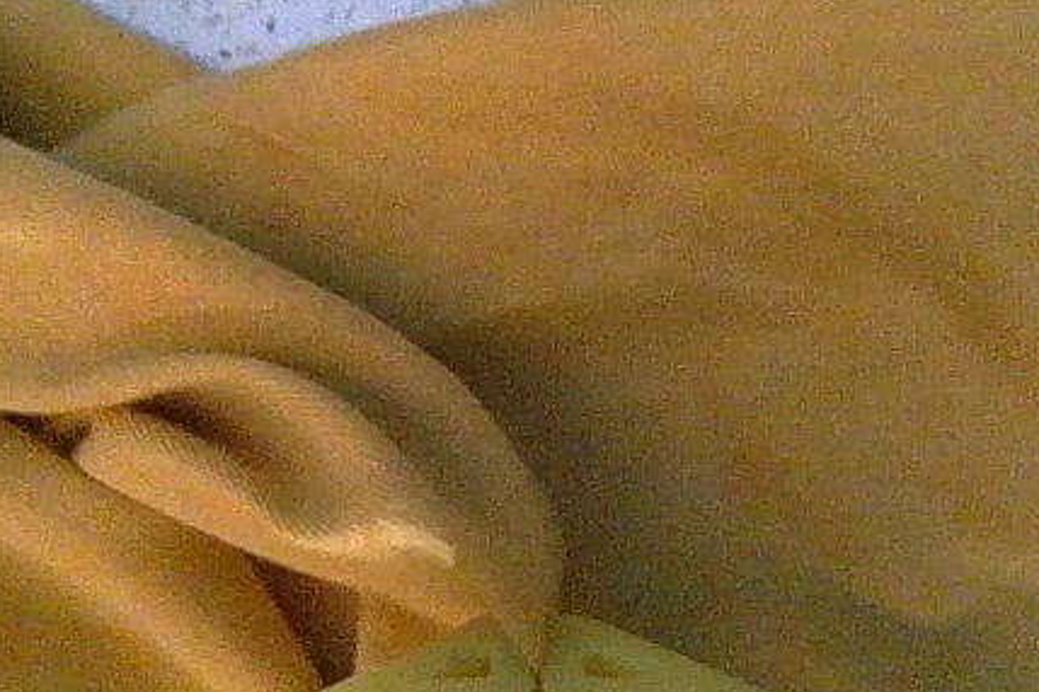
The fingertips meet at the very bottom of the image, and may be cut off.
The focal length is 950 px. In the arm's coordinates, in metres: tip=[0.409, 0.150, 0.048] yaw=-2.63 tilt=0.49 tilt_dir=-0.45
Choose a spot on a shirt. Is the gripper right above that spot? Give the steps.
Shirt: pixel (478, 526)
Spot straight below the gripper: (594, 589)
Offset right in the picture: about -0.005 m
Offset up in the picture: about 0.015 m
Picture right, in the arm's axes = (cos(yaw), sin(yaw)) = (cos(-2.63), sin(-2.63)) = (-0.872, -0.490)
Picture up, in the arm's axes = (-sin(yaw), cos(yaw)) = (0.490, -0.872)
Move = offset right * picture right + offset up * picture up = -0.005 * (-0.872, -0.490) + 0.015 * (0.490, -0.872) = (0.012, -0.011) m
New position = tip + move = (0.409, 0.150) + (0.012, -0.011) = (0.421, 0.139) m
Length of the move = sqrt(0.012^2 + (-0.011)^2) = 0.016 m
Lined up (within 0.02 m)? 0.016 < 0.02, so yes
